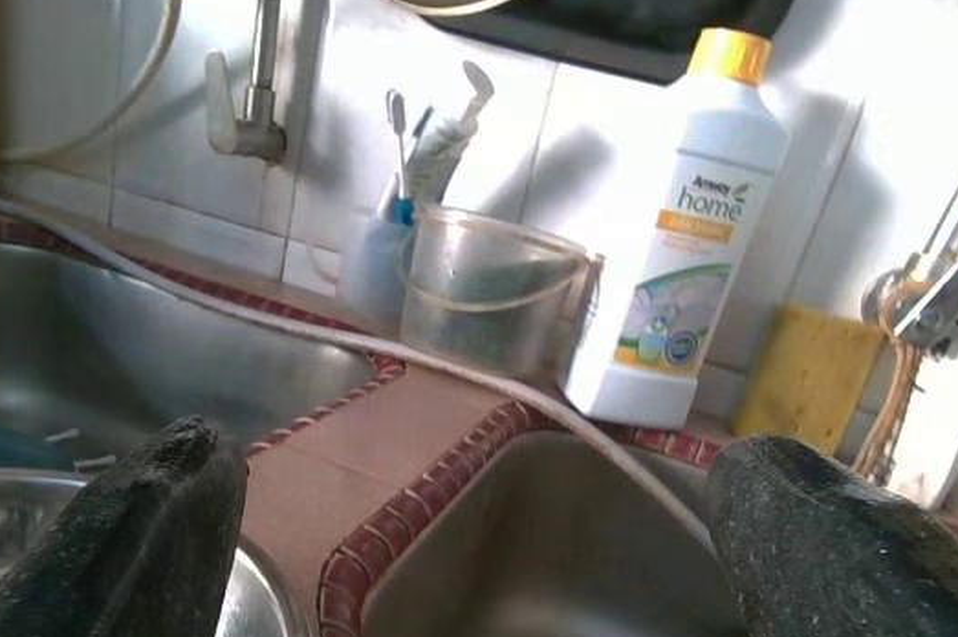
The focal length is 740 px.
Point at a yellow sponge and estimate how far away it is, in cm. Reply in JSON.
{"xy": [812, 372], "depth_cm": 46.6}
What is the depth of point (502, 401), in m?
0.454
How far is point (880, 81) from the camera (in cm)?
44.4
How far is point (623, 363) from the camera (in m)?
0.444
